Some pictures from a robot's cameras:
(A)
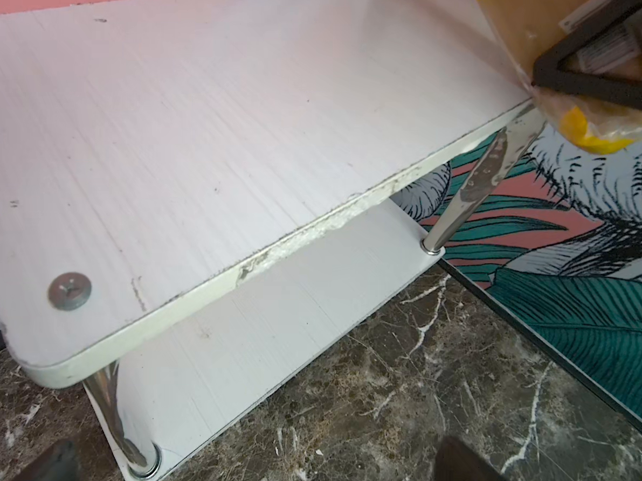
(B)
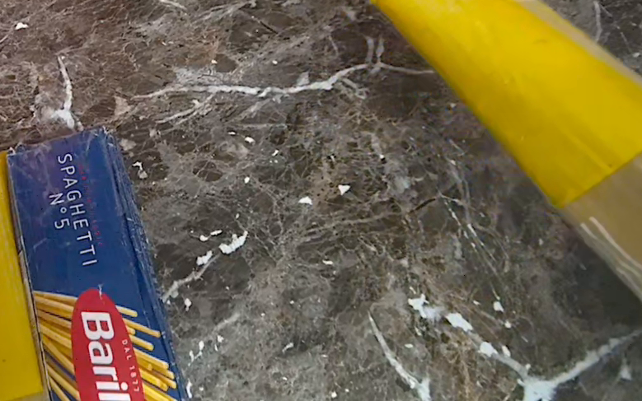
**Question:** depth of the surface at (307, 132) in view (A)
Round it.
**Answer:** 18 cm

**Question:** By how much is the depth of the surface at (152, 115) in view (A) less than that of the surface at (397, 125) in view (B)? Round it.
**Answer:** 28 cm

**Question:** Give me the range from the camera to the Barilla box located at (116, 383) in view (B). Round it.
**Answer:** 28 cm

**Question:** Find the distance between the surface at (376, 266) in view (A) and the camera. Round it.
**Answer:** 53 cm

